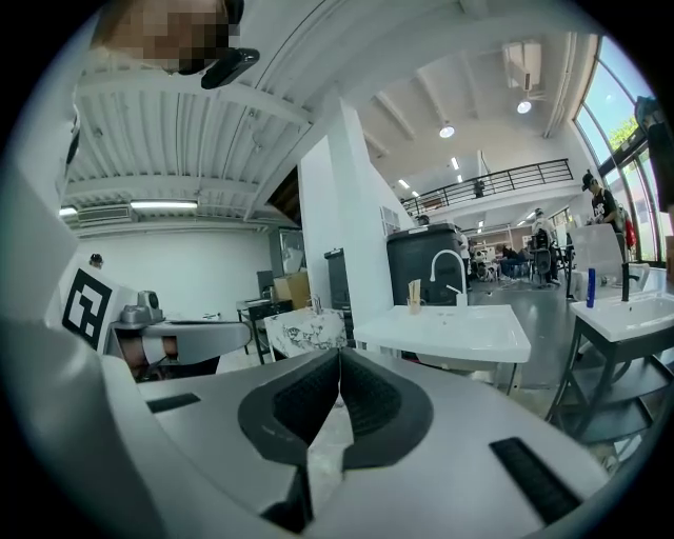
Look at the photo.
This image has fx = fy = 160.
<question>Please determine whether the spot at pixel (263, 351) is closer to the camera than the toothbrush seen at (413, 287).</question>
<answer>No.</answer>
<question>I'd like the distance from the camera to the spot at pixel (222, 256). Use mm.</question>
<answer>3391</answer>
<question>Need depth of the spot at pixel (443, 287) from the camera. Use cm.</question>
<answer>97.8</answer>
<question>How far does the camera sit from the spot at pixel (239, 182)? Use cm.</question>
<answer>230.9</answer>
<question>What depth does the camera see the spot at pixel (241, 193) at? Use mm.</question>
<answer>2383</answer>
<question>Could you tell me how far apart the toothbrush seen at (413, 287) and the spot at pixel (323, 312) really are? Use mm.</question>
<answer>746</answer>
